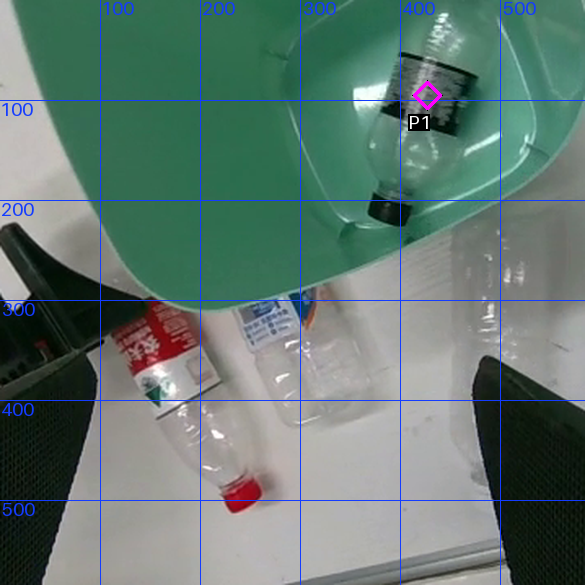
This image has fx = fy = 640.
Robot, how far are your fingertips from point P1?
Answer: 32.8 cm
